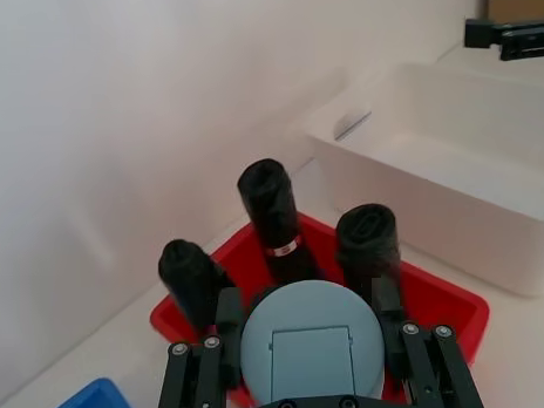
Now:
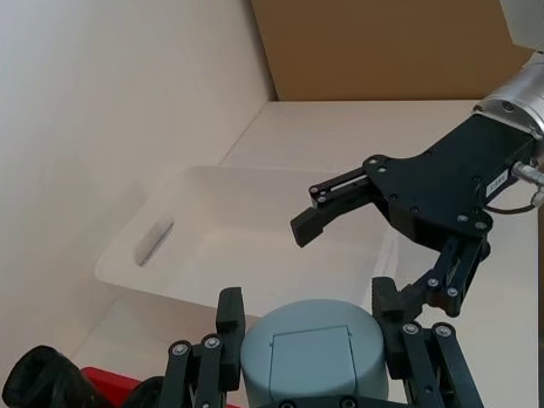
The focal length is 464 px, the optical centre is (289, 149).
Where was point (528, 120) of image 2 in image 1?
out of view
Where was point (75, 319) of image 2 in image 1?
hidden
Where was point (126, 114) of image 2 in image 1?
out of view
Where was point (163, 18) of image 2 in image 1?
out of view
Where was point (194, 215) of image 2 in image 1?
[390, 111]
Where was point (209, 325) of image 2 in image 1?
[404, 198]
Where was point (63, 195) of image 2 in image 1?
[286, 56]
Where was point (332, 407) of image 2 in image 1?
on the gripper
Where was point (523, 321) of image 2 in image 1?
out of view
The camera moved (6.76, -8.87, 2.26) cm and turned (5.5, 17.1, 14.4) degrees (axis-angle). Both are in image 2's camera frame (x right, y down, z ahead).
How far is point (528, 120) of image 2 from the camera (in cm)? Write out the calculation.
Match in image 1: out of view, so can't triangulate
Depth by eye ≈ 28.7 cm
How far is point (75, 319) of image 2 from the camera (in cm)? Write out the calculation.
Match in image 1: hidden, so can't triangulate
Depth by eye ≈ 55.8 cm
